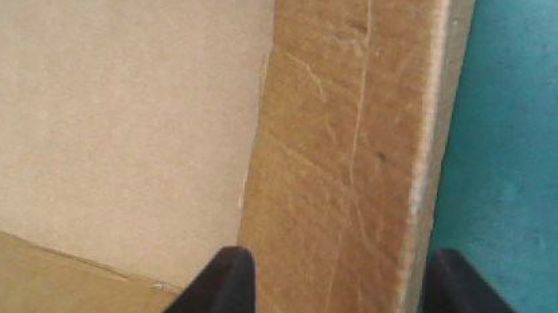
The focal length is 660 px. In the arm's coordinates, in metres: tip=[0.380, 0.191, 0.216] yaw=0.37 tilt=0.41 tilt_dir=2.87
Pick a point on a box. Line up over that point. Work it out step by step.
Box: pixel (163, 69)
Spot straight below the gripper: (453, 169)
Gap right in the image ≈ -0.122 m
Gap up in the image ≈ 0.034 m
Image right, in the arm's axes = (cos(yaw), sin(yaw)) = (cos(0.37), sin(0.37)) = (0.932, 0.362)
Image up, in the arm's axes = (-sin(yaw), cos(yaw)) = (-0.362, 0.932)
Move = gap right × image right + gap up × image up = -0.122 × (0.932, 0.362) + 0.034 × (-0.362, 0.932) = (-0.126, -0.012) m
Goal = tip + move = (0.380, 0.191) + (-0.126, -0.012) = (0.254, 0.179) m
Distance to move = √((-0.126)² + (-0.012)²) = 0.127 m
Lined up before moving (within 0.02 m)? 0.127 ≥ 0.02, so no
